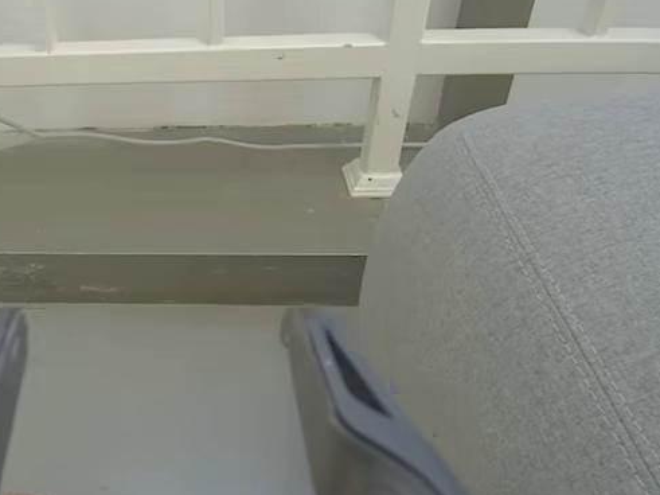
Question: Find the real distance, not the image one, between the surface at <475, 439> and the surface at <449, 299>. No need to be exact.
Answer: 3 in.

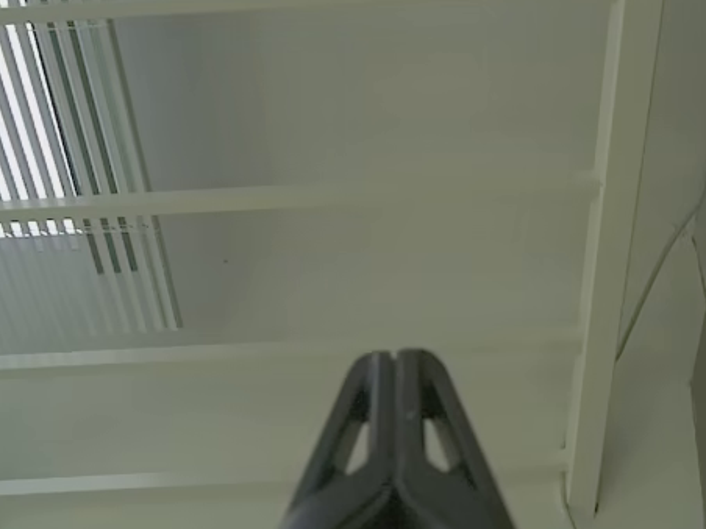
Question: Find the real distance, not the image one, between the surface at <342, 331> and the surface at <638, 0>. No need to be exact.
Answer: 22 in.

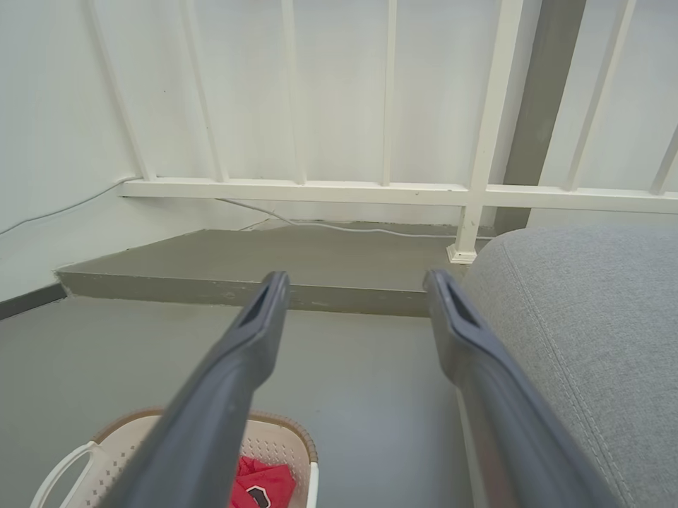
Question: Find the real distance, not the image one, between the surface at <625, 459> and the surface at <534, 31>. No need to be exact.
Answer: 36 in.

